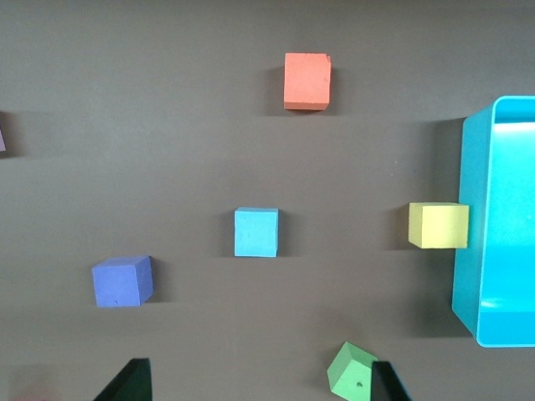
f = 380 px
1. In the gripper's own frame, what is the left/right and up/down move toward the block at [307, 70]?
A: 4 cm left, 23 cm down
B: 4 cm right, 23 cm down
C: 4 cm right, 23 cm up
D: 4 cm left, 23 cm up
C
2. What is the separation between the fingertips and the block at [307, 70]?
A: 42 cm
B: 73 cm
A
